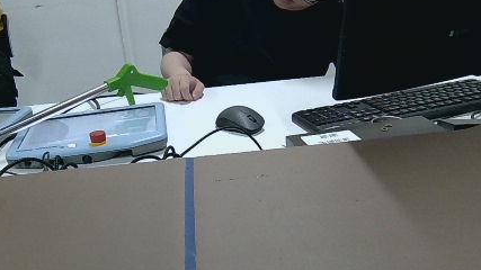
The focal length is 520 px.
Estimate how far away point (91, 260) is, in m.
0.48
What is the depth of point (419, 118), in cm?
82.3
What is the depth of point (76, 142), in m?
0.97
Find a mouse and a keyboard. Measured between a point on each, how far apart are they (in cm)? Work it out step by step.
Mouse: pixel (240, 116), depth ≈ 102.3 cm
Keyboard: pixel (448, 99), depth ≈ 103.7 cm
Difference across the image ≈ 41.7 cm
Depth difference = 103.7 − 102.3 = 1.4 cm
Total distance = √(difference across the image² + depth difference²) = √(41.7² + 1.4²) = 41.7 cm
